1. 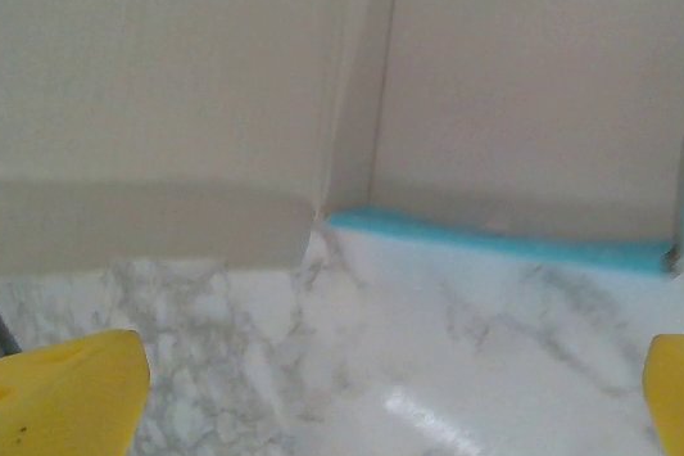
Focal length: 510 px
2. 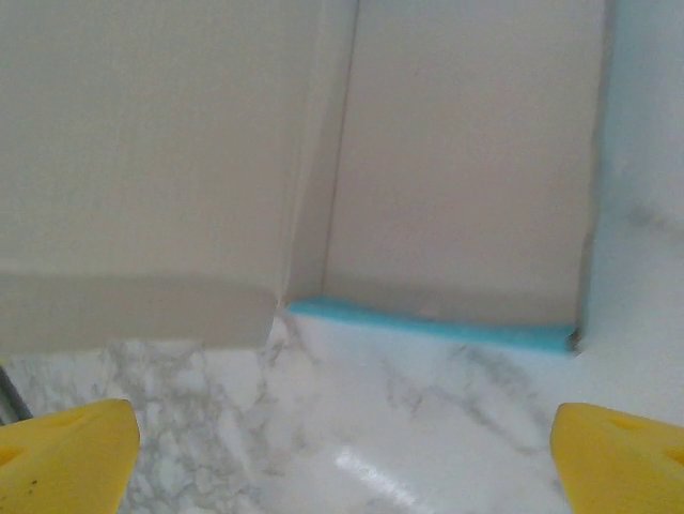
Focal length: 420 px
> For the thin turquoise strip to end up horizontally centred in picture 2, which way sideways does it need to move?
left
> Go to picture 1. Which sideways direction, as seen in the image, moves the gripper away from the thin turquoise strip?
left
